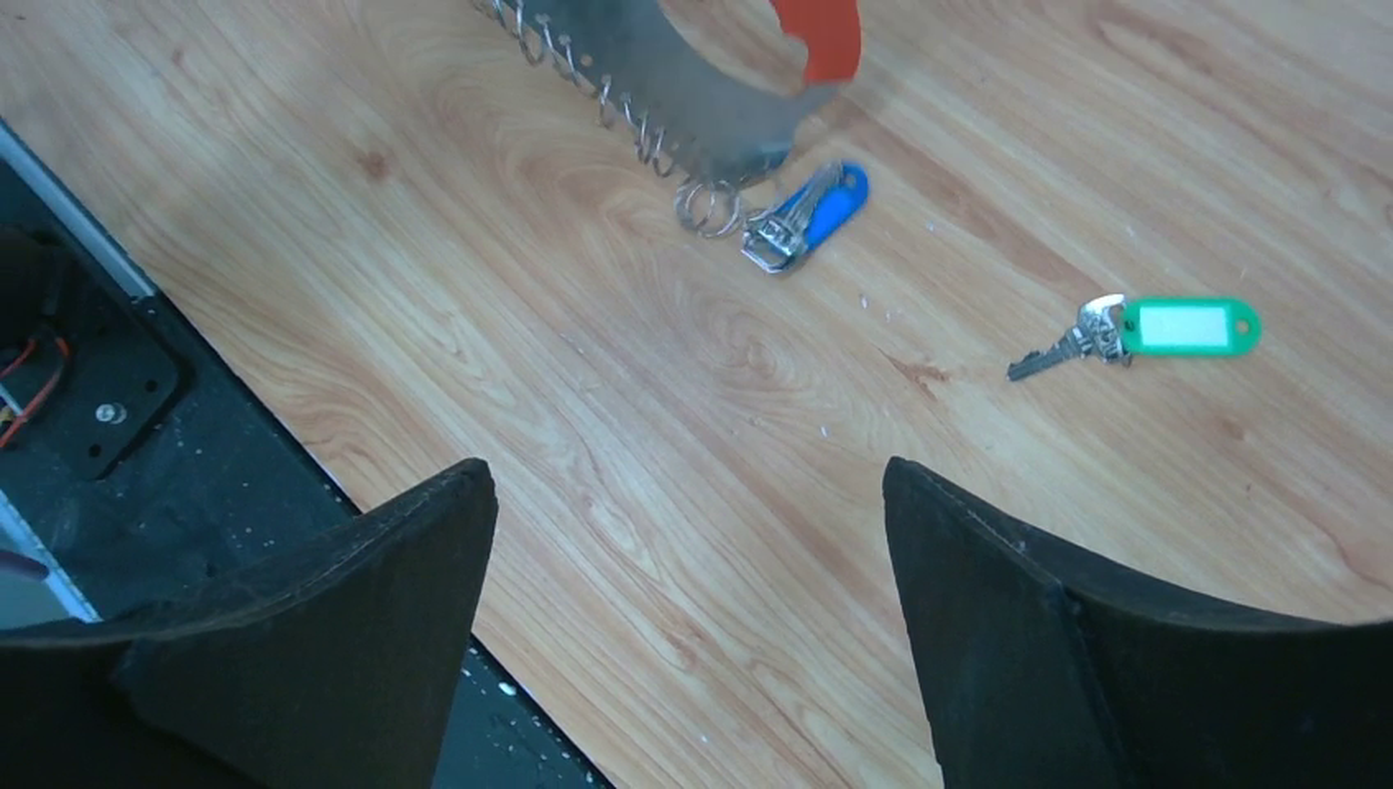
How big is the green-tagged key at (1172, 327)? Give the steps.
True size ≈ 4.8 cm
Edge pixels: (1122, 327), (1260, 327)
Size in pixels = 1260 - 1122 = 138 px
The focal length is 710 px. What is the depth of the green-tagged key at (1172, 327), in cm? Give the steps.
Distance = focal length · true size / size in pixels = 710 · 4.8 / 138 = 24.7 cm
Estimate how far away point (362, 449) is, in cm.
31.1
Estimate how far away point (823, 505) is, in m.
0.276
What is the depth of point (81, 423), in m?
0.326
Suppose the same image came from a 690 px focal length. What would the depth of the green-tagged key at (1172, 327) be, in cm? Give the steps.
Distance = focal length · true size / size in pixels = 690 · 4.8 / 138 = 24.0 cm
